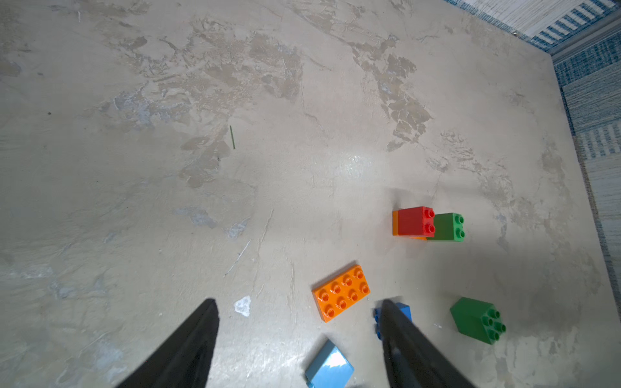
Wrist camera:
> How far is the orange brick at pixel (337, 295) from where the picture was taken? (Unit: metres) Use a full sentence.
The camera is separated from the orange brick at pixel (337, 295) by 0.235 m.
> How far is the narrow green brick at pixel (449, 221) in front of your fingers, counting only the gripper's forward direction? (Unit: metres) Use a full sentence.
Only counting the approach direction, the narrow green brick at pixel (449, 221) is forward of the fingertip plane by 0.152 m.
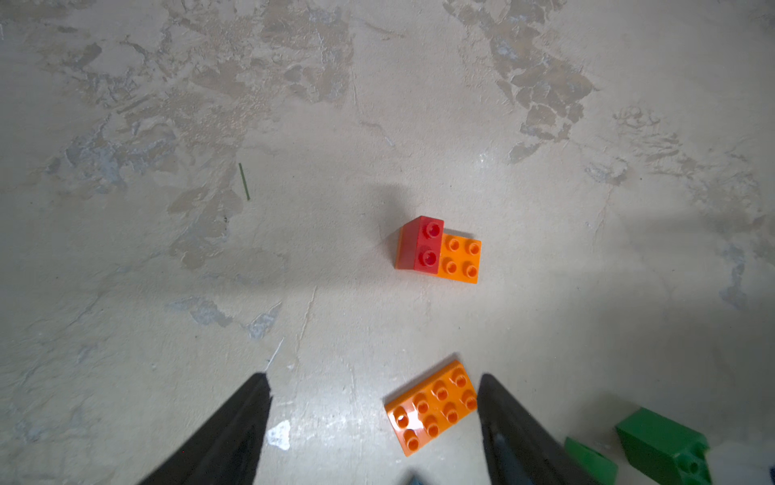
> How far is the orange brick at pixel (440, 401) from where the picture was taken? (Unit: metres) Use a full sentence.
The camera is separated from the orange brick at pixel (440, 401) by 0.190 m.
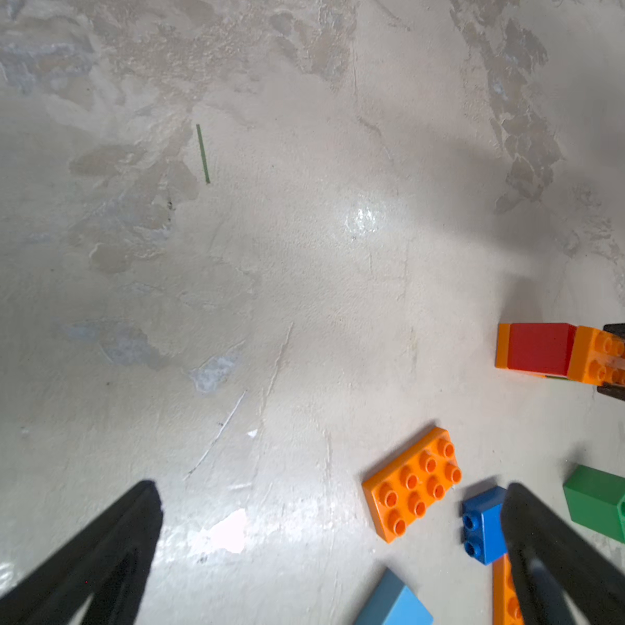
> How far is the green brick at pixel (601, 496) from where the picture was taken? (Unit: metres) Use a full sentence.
The camera is separated from the green brick at pixel (601, 496) by 0.267 m.
